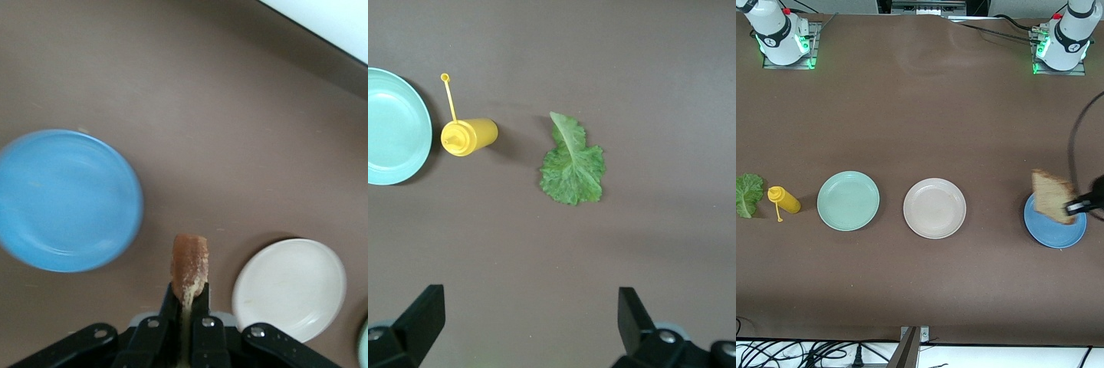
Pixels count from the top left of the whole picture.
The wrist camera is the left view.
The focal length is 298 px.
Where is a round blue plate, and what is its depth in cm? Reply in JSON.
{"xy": [61, 201], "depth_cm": 42.0}
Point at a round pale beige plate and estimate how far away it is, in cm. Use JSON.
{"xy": [290, 289], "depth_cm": 51.7}
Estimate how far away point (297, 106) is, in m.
0.468
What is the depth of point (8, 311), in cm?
43.9
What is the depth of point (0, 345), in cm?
44.5
